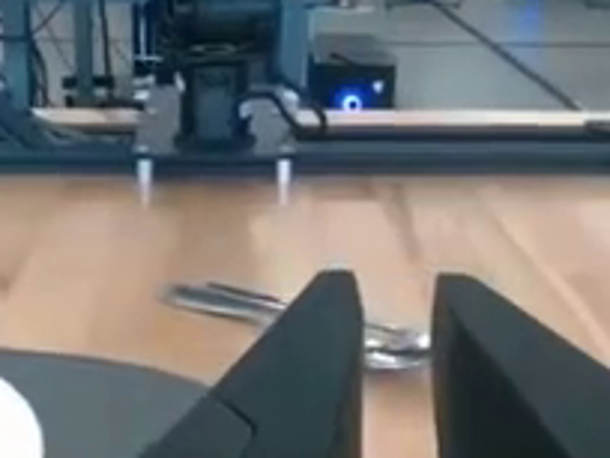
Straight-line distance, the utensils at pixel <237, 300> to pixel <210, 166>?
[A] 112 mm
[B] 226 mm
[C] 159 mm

B

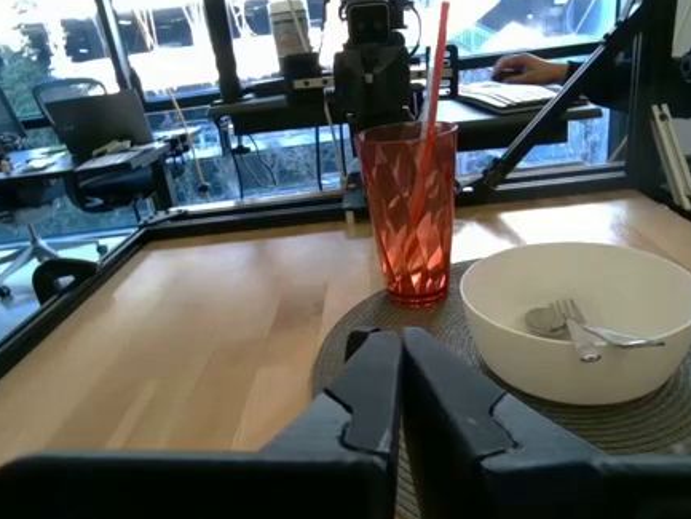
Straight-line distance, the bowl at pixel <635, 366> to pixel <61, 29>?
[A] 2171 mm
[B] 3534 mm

B

